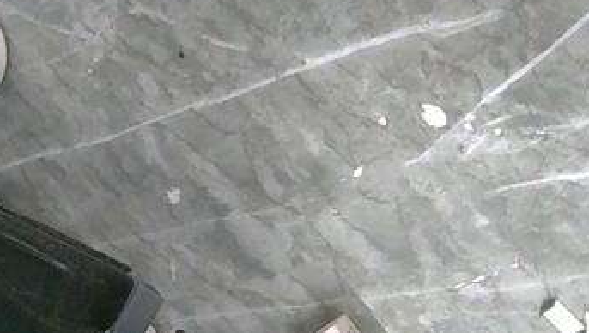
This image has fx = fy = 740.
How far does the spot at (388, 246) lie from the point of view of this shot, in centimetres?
approximately 24.5 centimetres
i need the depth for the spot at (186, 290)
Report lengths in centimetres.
approximately 27.5 centimetres
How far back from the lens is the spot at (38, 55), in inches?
approximately 11.0 inches
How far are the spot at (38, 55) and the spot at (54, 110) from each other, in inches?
approximately 0.8 inches
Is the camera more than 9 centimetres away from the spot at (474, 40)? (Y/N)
Y
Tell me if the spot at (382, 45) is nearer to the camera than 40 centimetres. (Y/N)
Y
